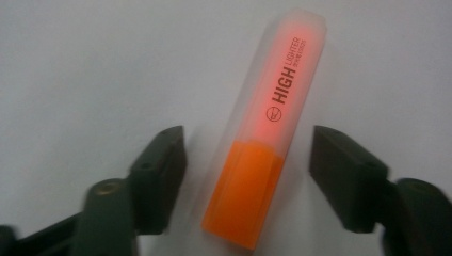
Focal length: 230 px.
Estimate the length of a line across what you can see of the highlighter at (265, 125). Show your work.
Physical span ≈ 2.4 cm
Edge pixels: (244, 117), (292, 135)
Span in the image = √((292 − 244)² + (135 − 117)²) = 51 px
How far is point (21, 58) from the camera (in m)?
0.126
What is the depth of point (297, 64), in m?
0.111
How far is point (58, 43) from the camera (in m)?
0.129
